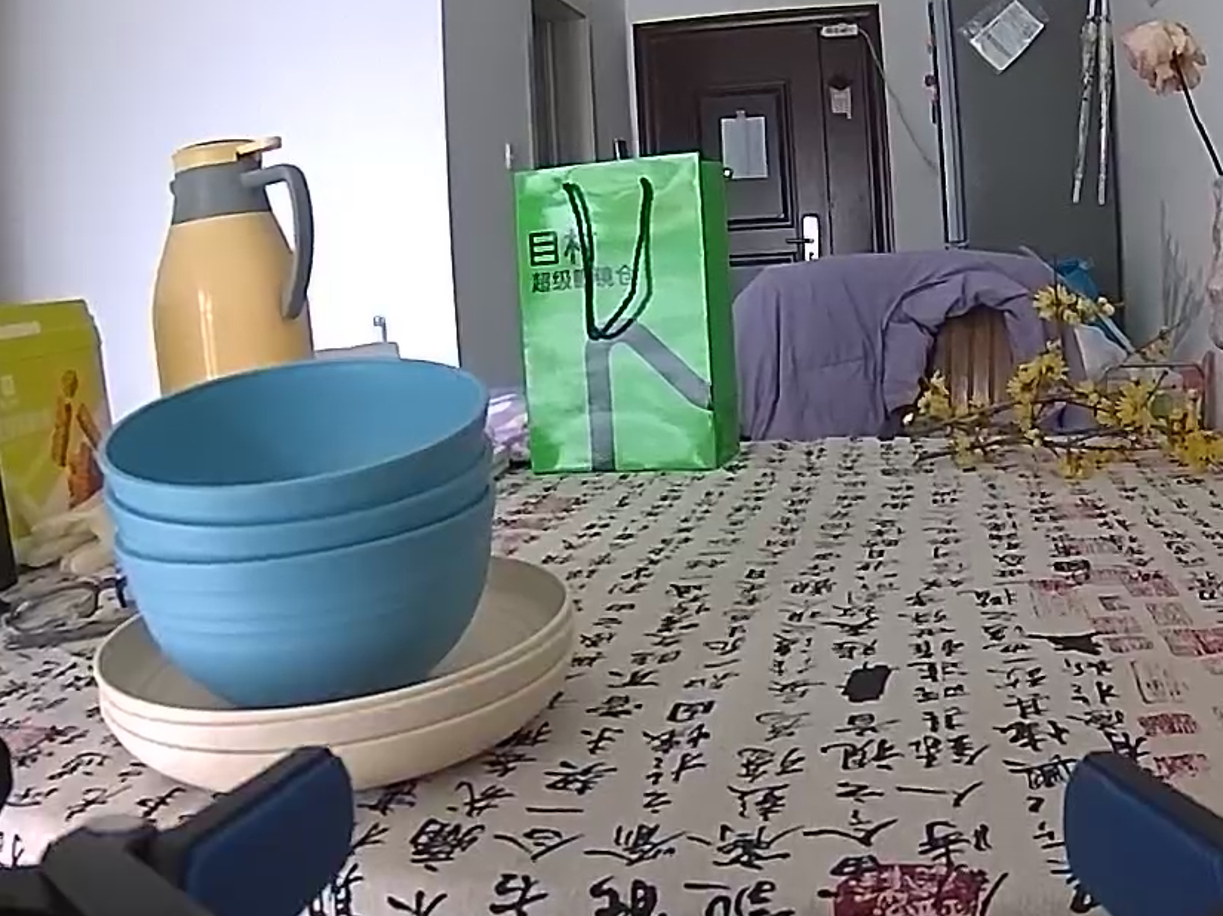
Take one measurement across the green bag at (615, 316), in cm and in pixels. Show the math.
Physical span ≈ 18.4 cm
Edge pixels: (523, 322), (731, 309)
Span in pixels = √((731 − 523)² + (322 − 309)²) = 208 px
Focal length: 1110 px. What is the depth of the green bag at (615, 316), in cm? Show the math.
Depth = focal length × physical span ÷ span in pixels = 1110 × 18.4 ÷ 208 = 98.2 cm
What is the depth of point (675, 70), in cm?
511.3
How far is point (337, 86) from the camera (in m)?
3.079
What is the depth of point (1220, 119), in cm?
207.4
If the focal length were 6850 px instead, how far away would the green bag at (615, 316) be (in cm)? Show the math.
Depth = focal length × physical span ÷ span in pixels = 6850 × 18.4 ÷ 208 = 606.0 cm
